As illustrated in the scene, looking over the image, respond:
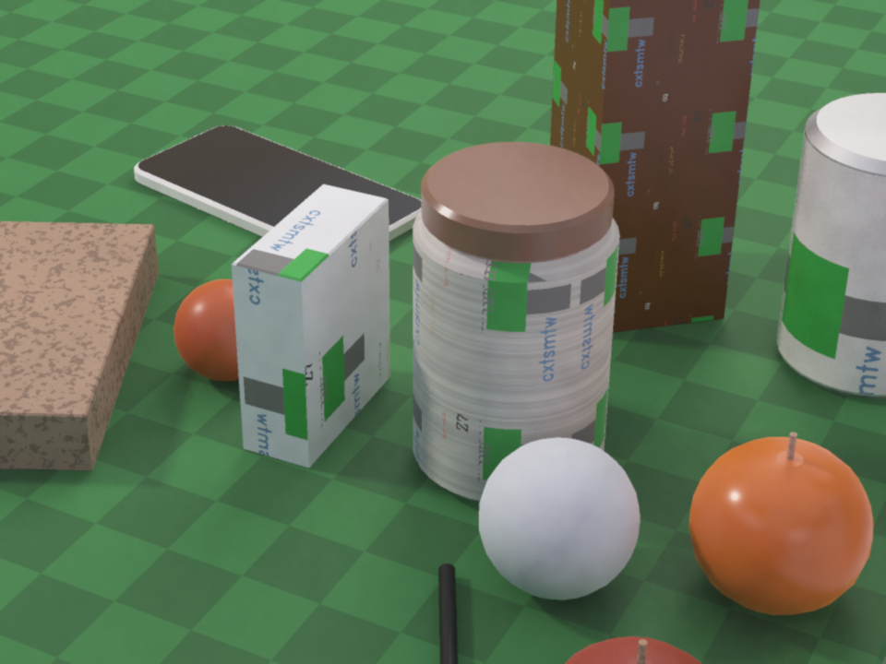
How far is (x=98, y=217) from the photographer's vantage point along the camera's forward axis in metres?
0.846

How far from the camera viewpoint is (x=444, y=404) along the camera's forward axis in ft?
2.072

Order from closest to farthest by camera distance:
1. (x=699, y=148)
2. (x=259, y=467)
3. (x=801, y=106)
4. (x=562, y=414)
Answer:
1. (x=562, y=414)
2. (x=259, y=467)
3. (x=699, y=148)
4. (x=801, y=106)

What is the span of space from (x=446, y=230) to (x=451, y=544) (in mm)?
120

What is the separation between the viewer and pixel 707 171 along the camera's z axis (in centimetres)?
72.5

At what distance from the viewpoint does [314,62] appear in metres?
1.011

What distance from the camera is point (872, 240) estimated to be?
67.4cm

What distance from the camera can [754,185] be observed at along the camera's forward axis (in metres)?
0.881

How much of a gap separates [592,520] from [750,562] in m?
0.055

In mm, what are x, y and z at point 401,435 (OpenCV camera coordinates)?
(-17, 42, 691)

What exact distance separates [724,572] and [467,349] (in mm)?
120

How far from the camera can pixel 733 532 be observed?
1.883 ft

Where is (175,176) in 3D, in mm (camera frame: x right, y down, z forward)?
(-136, -79, 866)

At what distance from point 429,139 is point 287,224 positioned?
0.275m

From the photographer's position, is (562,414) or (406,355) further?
(406,355)

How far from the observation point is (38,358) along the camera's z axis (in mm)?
687

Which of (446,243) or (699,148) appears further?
(699,148)
